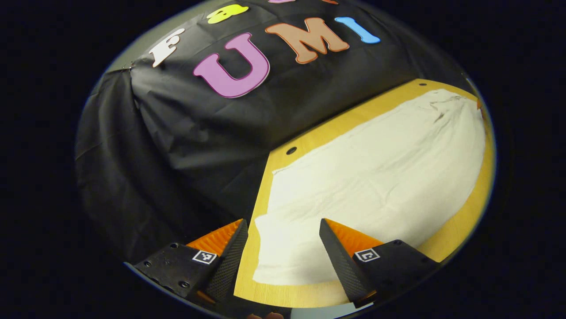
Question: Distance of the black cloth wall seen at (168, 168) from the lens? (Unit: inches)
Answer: Its depth is about 21.7 inches.

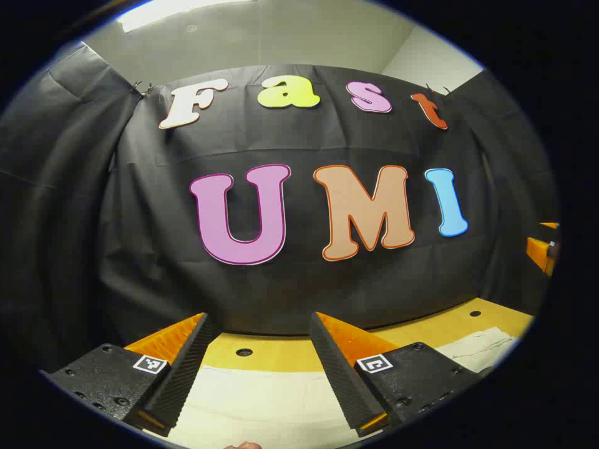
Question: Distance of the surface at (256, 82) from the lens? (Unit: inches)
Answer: Its depth is about 26.2 inches.

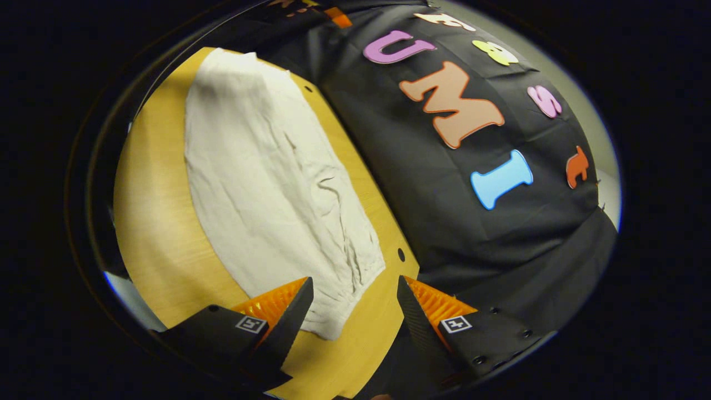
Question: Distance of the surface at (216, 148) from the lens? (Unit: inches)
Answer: Its depth is about 6.8 inches.

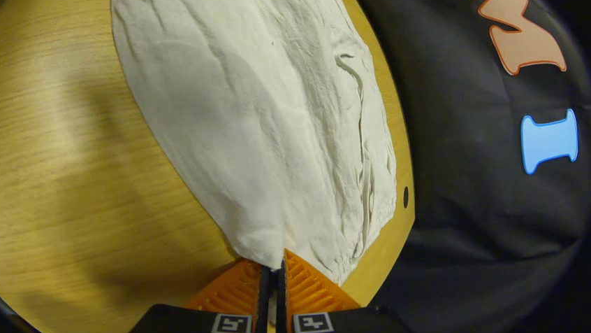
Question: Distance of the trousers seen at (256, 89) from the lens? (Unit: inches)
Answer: Its depth is about 4.6 inches.

